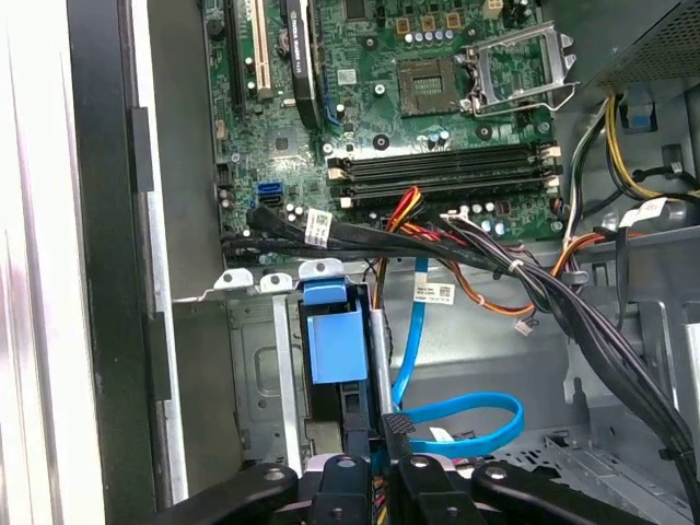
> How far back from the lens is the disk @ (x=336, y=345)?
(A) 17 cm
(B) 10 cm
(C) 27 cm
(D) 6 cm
(A) 17 cm
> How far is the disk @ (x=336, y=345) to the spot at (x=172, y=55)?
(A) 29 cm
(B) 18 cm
(B) 18 cm
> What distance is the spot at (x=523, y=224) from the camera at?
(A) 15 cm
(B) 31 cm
(B) 31 cm
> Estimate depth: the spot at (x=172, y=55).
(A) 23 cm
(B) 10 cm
(A) 23 cm
